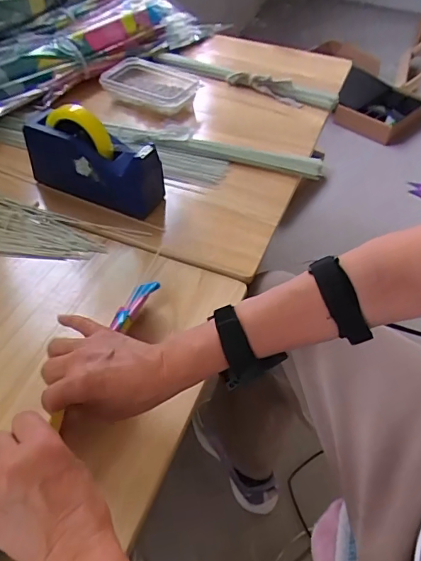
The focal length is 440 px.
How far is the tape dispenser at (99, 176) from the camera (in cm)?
66.2
